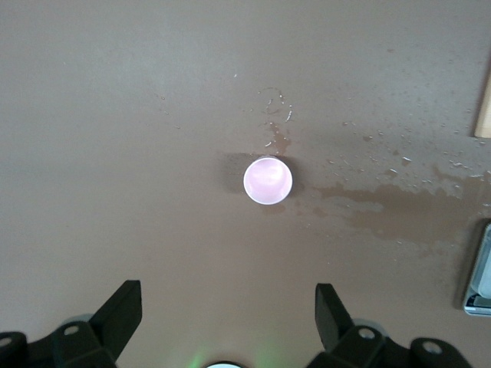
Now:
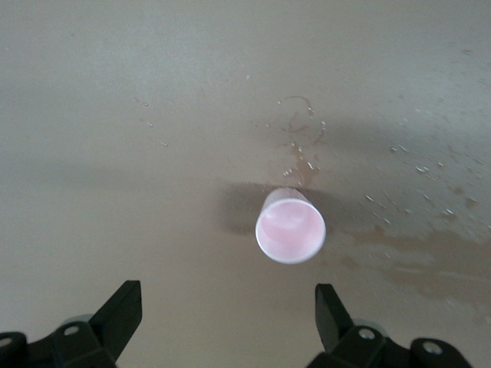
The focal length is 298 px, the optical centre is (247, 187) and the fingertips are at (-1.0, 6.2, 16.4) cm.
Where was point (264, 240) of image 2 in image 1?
[250, 188]
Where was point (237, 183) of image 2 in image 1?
[231, 154]
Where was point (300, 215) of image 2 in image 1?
[275, 168]
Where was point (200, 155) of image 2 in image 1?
[203, 134]
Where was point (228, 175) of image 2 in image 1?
[224, 148]
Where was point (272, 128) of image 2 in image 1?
[255, 111]
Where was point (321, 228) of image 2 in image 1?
[290, 178]
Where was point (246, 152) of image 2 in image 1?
[237, 130]
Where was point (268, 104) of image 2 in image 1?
[251, 94]
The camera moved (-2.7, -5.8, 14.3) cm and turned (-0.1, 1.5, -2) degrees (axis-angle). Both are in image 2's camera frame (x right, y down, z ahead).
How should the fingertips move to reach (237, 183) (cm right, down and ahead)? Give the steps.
Match in image 1: (231, 154)
Lens distortion: small
Corrected for the turn = (231, 154) rotated by (0.1, -1.5, 2) degrees = (224, 153)
Shift in y = 153 - 183 = -30 px
Pixels from centre = 153 - 187 = -34 px
Depth = (focal length * move down - pixels from centre * move ahead) / shift = (298 * (-5.8) - (-34) * 14.3) / (-30) = (-1728.4 - (-486.2)) / (-30) = -1242.2 / (-30) = 41.4 cm
Right of the camera = (x - centre x) * depth / focal length = (237 - 247) * 41.4 / 298 = -1.4 cm
Down from the camera = (y - centre y) * depth / focal length = (183 - 187) * 41.4 / 298 = -0.6 cm
From the fingertips = (right, down, depth) - fingertips = (-1.4, -0.6, 41.4) - (-1.0, 6.2, 16.4) = (-0.4, -6.8, 25.0) cm
Is that point where the fingertips would close? no
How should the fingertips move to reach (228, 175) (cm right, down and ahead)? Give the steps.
Match in image 1: (224, 148)
Lens distortion: small
Corrected for the turn = (224, 148) rotated by (0.1, -1.5, 2) degrees = (218, 146)
Shift in y = 146 - 175 = -29 px
Pixels from centre = 146 - 187 = -41 px
Depth = (focal length * move down - pixels from centre * move ahead) / shift = (298 * (-5.8) - (-41) * 14.3) / (-29) = (-1728.4 - (-586.3)) / (-29) = -1142.1 / (-29) = 39.4 cm
Right of the camera = (x - centre x) * depth / focal length = (228 - 247) * 39.4 / 298 = -2.5 cm
Down from the camera = (y - centre y) * depth / focal length = (175 - 187) * 39.4 / 298 = -1.6 cm
From the fingertips = (right, down, depth) - fingertips = (-2.5, -1.6, 39.4) - (-1.0, 6.2, 16.4) = (-1.5, -7.8, 23.0) cm
Is that point where the fingertips would close? no
